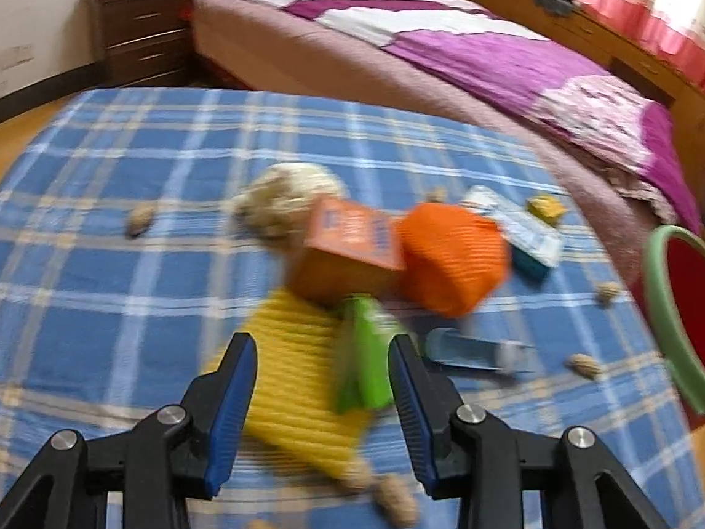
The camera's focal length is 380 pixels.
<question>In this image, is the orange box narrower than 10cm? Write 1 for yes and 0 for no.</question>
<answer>1</answer>
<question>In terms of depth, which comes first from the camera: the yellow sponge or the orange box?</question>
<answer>yellow sponge</answer>
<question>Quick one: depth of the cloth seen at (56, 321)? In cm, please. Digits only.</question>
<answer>17.4</answer>
